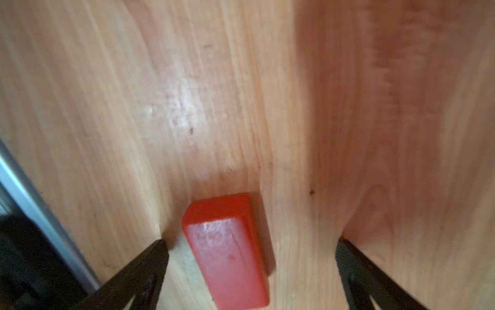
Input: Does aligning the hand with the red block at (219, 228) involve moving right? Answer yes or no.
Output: no
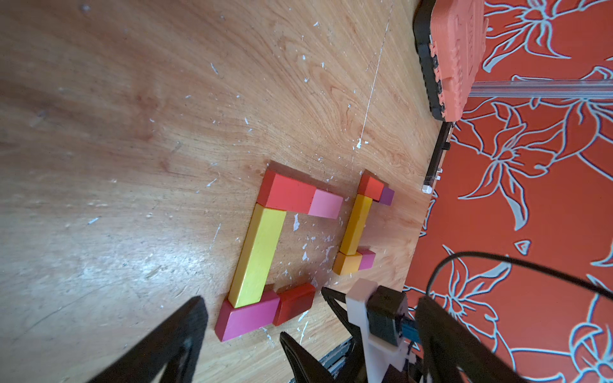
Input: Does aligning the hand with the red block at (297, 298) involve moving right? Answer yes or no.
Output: no
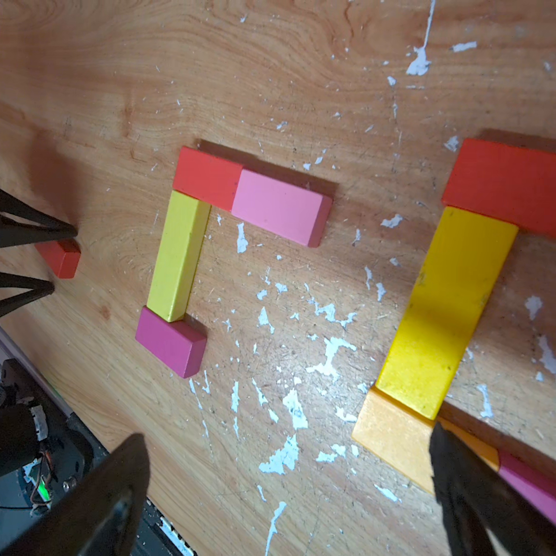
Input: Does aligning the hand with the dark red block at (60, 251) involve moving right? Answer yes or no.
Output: no
